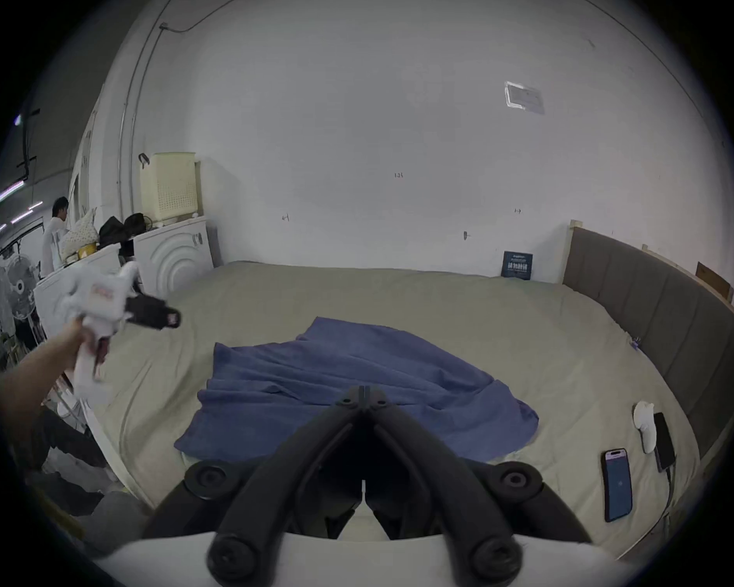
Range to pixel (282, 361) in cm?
45.3

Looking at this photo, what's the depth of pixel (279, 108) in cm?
90.2

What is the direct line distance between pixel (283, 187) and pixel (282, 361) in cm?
103.3

